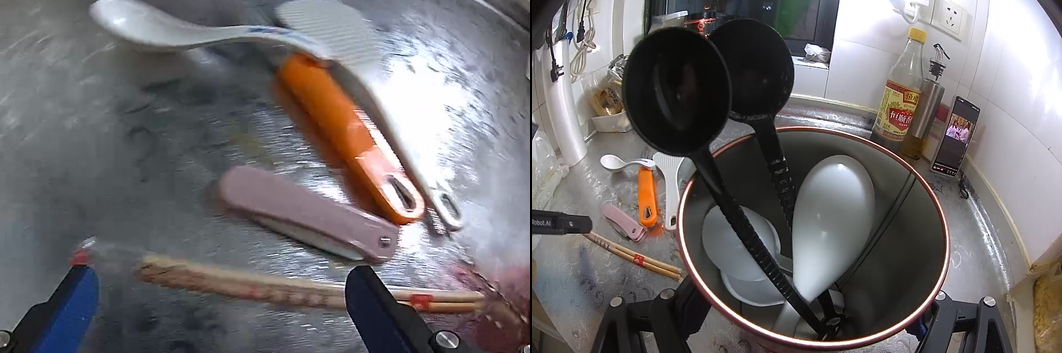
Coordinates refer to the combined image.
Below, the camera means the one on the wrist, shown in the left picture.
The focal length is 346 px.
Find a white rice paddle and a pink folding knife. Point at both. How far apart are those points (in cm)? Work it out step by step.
White rice paddle: pixel (339, 38), depth ≈ 20.2 cm
Pink folding knife: pixel (305, 216), depth ≈ 15.8 cm
Offset in the image plane ≈ 11.5 cm
Depth offset = 20.2 - 15.8 = 4.4 cm
Straight-line distance = √(offset in the image plane² + depth offset²) = √(11.5² + 4.4²) = 12.3 cm
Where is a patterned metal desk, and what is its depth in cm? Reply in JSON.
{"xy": [8, 139], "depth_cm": 16.3}
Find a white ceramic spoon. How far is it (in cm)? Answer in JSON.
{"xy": [153, 27], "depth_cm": 18.4}
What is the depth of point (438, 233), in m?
0.169
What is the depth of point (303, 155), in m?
0.178
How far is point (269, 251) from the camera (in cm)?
15.6
